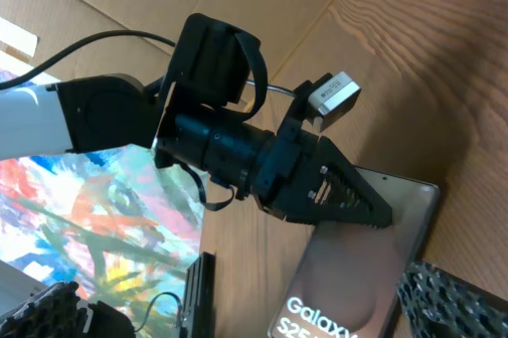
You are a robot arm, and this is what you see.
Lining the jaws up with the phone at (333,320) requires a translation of 8.2cm right and 13.7cm down.
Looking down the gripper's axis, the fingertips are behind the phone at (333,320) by 11.6cm.
